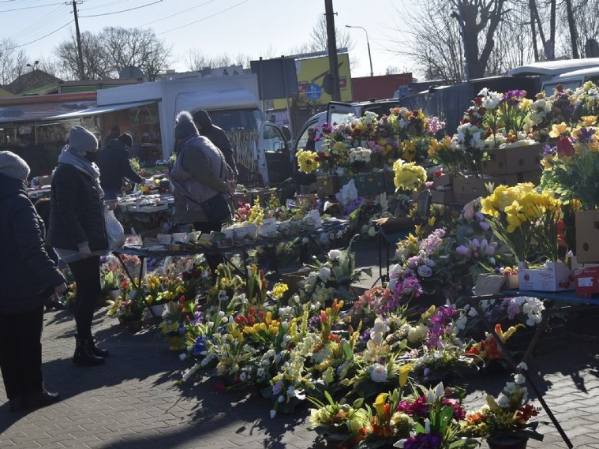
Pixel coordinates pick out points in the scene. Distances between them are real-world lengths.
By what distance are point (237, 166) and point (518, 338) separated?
12.0 m

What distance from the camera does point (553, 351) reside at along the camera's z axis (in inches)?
258

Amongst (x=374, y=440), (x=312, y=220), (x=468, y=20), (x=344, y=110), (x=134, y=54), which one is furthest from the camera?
(x=134, y=54)

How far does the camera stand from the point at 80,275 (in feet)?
24.5

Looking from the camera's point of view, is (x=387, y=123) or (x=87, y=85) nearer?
(x=387, y=123)

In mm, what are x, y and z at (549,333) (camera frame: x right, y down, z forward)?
(1884, 820, 6839)

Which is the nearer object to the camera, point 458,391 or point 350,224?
point 458,391

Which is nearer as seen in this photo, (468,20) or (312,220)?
(312,220)

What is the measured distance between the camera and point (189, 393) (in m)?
6.63

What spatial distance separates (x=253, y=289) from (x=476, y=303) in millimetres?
4054

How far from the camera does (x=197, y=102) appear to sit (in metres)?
19.6

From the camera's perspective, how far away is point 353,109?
1691 centimetres

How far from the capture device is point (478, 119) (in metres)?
9.50

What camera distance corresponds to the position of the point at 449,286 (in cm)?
737

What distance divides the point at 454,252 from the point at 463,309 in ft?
2.71

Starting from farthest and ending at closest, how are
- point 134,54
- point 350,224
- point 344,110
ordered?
1. point 134,54
2. point 344,110
3. point 350,224

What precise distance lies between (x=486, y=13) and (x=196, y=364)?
28008 millimetres

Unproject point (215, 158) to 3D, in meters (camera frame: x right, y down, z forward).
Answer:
(-0.84, -0.66, 9.02)

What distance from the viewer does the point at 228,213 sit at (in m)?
9.22

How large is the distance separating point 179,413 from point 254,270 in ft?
8.71

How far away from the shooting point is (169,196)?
47.8 feet

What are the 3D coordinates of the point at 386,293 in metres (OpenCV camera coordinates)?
(0.71, 0.56, 7.38)

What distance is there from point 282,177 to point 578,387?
1436 centimetres
